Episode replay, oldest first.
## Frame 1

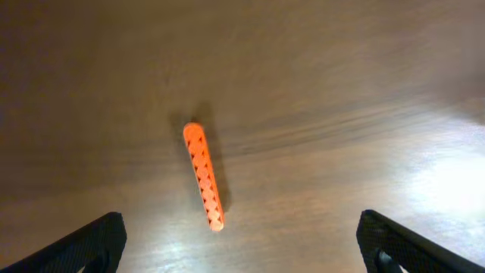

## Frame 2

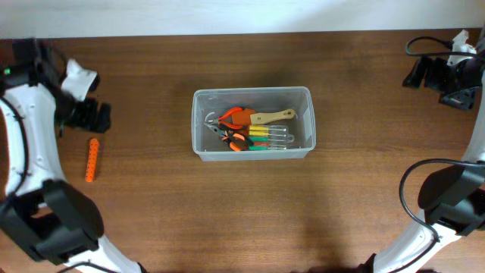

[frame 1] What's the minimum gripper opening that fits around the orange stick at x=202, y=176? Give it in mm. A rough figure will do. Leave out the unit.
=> 18
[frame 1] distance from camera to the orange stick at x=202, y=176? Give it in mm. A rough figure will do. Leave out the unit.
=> 245
